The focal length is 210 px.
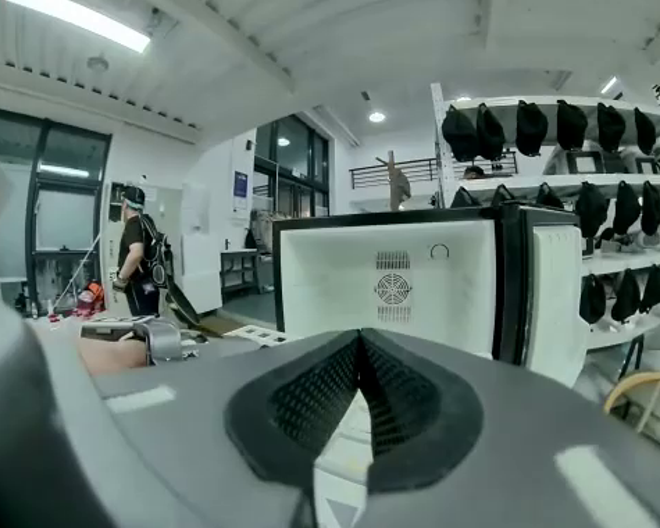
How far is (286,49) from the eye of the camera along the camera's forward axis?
1454 millimetres

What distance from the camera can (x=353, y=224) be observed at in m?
0.39

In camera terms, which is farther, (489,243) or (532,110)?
(532,110)

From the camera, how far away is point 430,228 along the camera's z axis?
0.34 metres

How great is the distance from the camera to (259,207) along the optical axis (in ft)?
15.37

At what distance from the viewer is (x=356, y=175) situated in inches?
252.81

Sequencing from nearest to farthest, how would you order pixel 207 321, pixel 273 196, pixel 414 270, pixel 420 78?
pixel 414 270
pixel 420 78
pixel 207 321
pixel 273 196

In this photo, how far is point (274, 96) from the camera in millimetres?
2088

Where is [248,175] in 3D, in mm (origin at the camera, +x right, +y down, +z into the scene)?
(-1764, -1787, 4095)

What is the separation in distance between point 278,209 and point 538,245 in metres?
5.37

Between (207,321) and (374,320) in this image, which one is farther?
(207,321)

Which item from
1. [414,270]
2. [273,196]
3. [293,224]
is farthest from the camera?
[273,196]

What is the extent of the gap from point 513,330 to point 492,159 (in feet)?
3.24

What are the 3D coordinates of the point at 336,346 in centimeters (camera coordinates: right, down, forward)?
(0.3, 3.8, 9.6)

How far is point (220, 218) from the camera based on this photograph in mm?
3636

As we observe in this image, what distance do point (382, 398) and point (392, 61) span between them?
8.264ft

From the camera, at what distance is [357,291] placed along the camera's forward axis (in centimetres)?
63.8

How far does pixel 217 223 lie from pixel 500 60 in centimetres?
461.4

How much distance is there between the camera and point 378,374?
0.312 ft

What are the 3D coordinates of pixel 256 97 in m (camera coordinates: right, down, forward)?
(-1.015, -2.041, 2.143)

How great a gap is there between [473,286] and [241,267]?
162.79 inches

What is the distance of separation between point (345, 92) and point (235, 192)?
113.24 inches

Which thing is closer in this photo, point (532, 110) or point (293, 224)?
point (293, 224)
